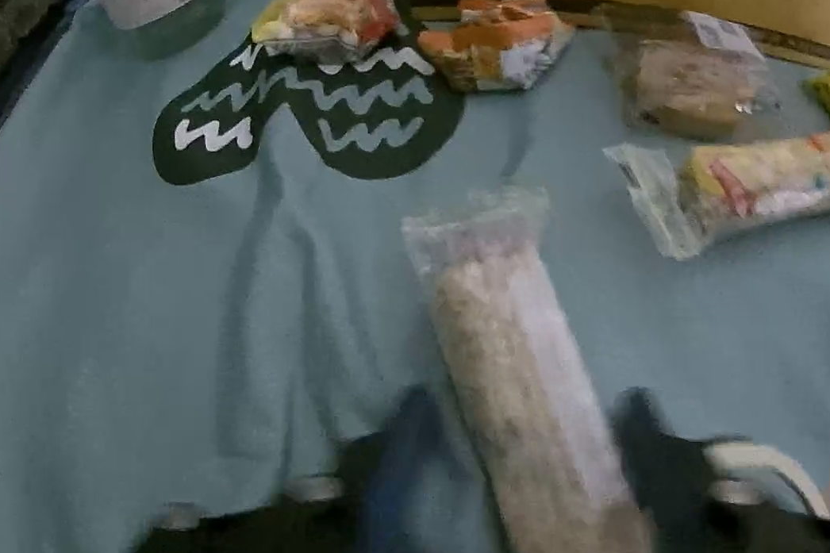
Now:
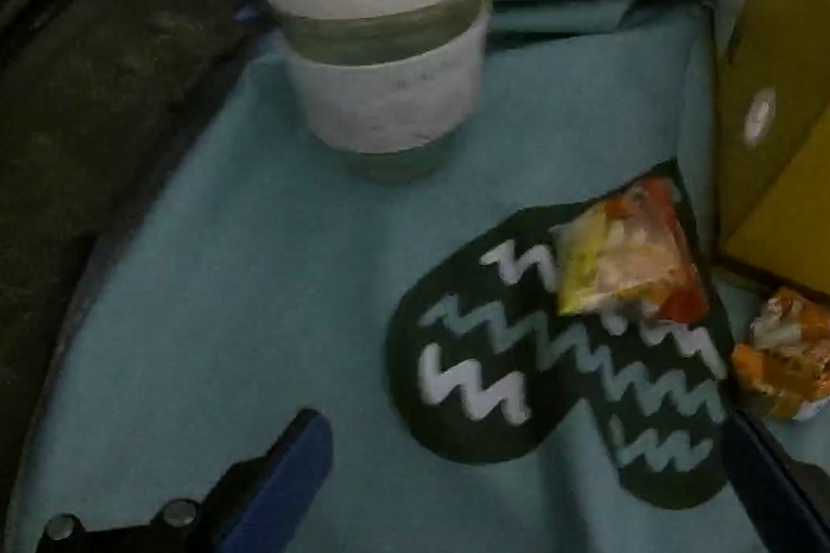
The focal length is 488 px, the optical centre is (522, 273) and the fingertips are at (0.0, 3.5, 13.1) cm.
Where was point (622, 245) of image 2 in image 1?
out of view
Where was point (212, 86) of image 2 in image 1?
[48, 25]
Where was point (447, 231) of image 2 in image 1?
[208, 58]
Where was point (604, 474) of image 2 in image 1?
[303, 155]
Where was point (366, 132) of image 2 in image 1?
[141, 4]
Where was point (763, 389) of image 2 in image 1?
[457, 57]
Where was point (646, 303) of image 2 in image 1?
[344, 35]
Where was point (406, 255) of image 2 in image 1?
[178, 81]
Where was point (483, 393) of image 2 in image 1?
[220, 136]
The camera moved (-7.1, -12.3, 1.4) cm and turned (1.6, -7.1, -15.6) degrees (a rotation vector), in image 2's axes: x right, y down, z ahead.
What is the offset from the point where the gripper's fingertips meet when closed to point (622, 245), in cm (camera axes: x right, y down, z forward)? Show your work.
Same point in image 1: out of view, so can't triangulate
Estimated depth ≈ 16.8 cm
Right of the camera = (x - centre x) · depth / focal length = (622 - 522) · 16.8 / 488 = 3.4 cm
Down from the camera = (y - centre y) · depth / focal length = (245 - 273) · 16.8 / 488 = -1.0 cm
Offset = (right, down, depth) - fingertips = (3.4, -1.0, 16.8) - (0.0, 3.5, 13.1) = (3.4, -4.5, 3.7) cm
Between the fingers? no
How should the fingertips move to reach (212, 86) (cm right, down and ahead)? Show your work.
Same point in image 1: (48, 25)
Lens distortion: too large to triangulate
Estimated depth ≈ 16.7 cm
Right of the camera ≈ -13.3 cm
Down from the camera ≈ -8.1 cm
Offset = (right, down, depth) - fingertips = (-13.3, -8.1, 16.7) - (0.0, 3.5, 13.1) = (-13.3, -11.6, 3.6) cm
Between the fingers? no
